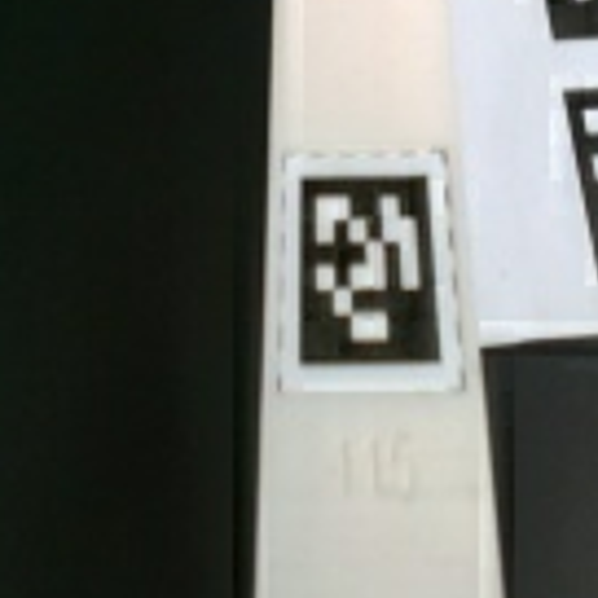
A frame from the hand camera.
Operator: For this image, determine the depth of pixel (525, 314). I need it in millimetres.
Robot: 217 millimetres
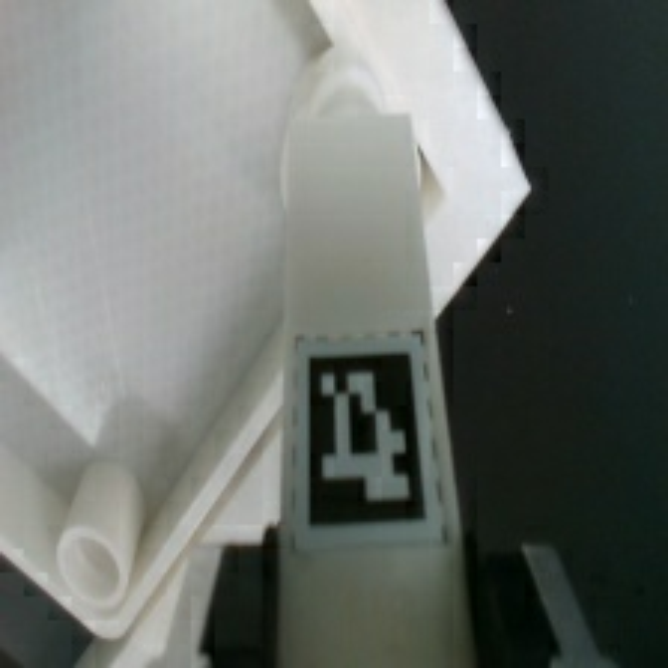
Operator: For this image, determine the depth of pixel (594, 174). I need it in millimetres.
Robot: 188 millimetres
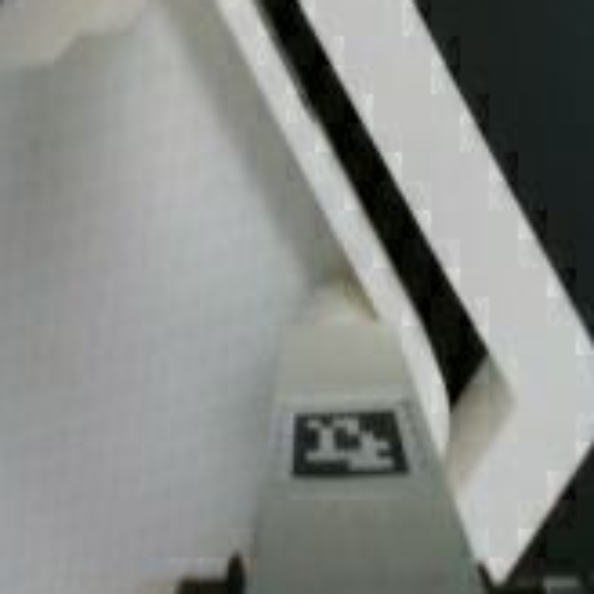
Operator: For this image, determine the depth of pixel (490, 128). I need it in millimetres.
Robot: 173 millimetres
